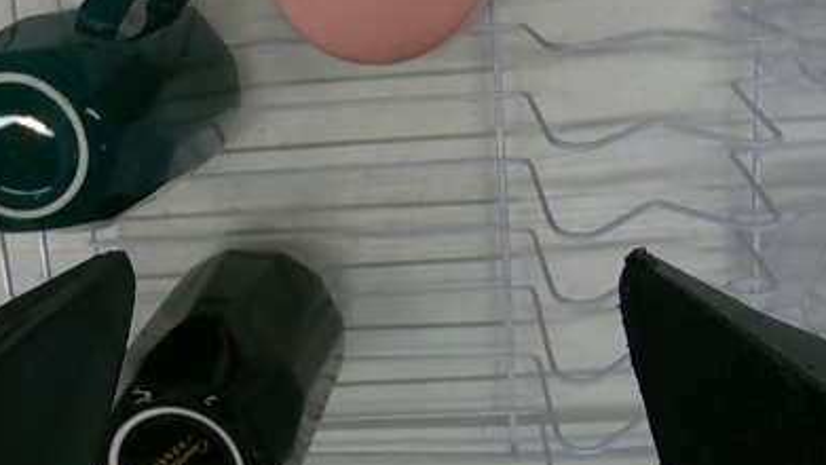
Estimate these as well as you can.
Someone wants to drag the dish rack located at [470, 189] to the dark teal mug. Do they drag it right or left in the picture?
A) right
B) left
B)
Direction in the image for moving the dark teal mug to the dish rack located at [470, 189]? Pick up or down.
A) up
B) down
B)
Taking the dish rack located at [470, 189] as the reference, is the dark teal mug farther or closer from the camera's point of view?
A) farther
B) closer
B)
